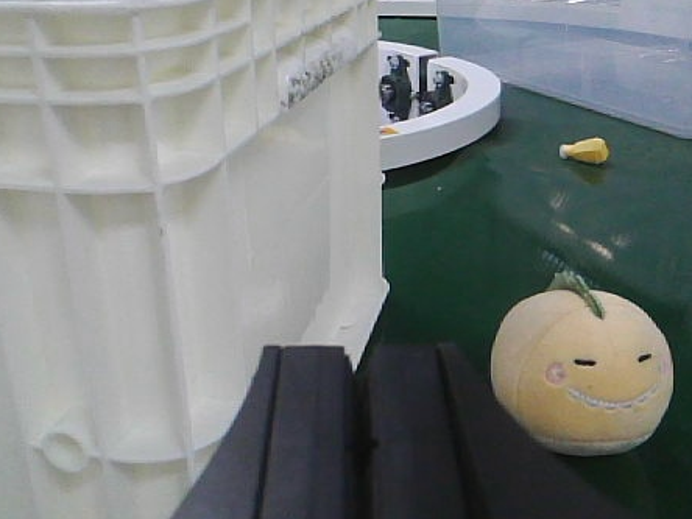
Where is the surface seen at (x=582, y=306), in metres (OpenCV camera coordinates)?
(0.108, 0.021, 0.355)

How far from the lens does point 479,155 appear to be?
0.781 metres

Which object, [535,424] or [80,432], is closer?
[80,432]

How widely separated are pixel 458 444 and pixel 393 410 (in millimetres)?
10

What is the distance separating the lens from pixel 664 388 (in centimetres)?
34.6

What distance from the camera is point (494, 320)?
482 millimetres

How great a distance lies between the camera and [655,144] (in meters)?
0.799

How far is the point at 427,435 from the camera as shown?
0.094 metres

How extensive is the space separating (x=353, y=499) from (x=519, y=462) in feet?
0.061

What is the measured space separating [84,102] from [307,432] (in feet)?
0.464

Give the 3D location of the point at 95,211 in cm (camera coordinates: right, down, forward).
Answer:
(-7.2, -1.4, 22.5)

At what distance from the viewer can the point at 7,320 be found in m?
0.245

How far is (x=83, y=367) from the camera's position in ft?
0.818

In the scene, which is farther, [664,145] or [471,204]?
[664,145]

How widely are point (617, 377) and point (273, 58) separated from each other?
7.84 inches

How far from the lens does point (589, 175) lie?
715 millimetres

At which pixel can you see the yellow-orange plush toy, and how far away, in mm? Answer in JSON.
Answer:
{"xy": [582, 381], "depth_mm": 338}

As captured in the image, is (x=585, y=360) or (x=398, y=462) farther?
(x=585, y=360)
